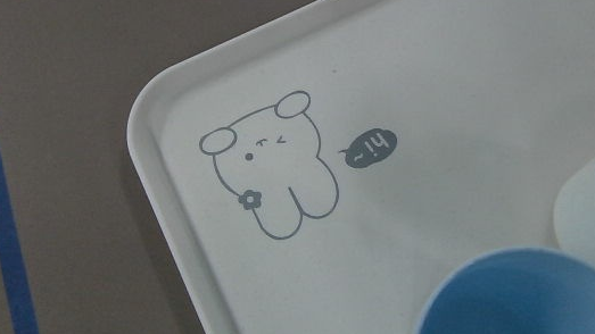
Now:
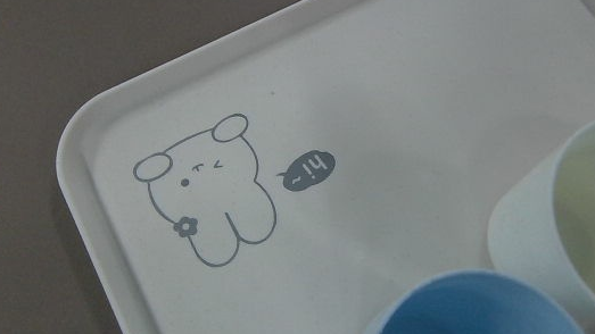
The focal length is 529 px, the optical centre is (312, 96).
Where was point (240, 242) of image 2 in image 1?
[303, 216]
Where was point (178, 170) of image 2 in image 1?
[242, 145]
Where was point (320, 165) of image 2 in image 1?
[382, 143]
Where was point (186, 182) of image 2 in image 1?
[250, 156]
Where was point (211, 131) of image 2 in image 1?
[273, 107]
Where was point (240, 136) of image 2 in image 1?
[303, 113]
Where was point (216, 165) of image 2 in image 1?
[279, 140]
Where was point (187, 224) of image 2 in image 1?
[251, 197]
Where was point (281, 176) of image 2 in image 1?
[343, 153]
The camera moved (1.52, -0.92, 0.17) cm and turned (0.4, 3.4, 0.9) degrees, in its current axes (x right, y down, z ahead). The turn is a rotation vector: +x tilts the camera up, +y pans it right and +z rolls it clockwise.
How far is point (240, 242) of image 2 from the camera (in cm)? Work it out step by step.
Same point in image 1: (303, 216)
Lens distortion: small
Corrected for the turn = (303, 216) rotated by (-0.4, -3.4, -0.9) degrees = (273, 221)
Shift in x = 273 - 240 = 33 px
Pixels from centre = 273 - 312 = -39 px
Depth = (focal length × move right - pixels from centre × move ahead) / shift = (529 × 1.52 - (-39) × 0.17) / 33 = (804.08 - (-6.63)) / 33 = 810.71 / 33 = 24.6 cm
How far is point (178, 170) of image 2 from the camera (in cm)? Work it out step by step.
Same point in image 1: (242, 145)
Lens distortion: small
Corrected for the turn = (242, 145) rotated by (-0.4, -3.4, -0.9) degrees = (211, 151)
Shift in x = 211 - 178 = 33 px
Pixels from centre = 211 - 312 = -101 px
Depth = (focal length × move right - pixels from centre × move ahead) / shift = (529 × 1.52 - (-101) × 0.17) / 33 = (804.08 - (-17.17)) / 33 = 821.25 / 33 = 24.9 cm
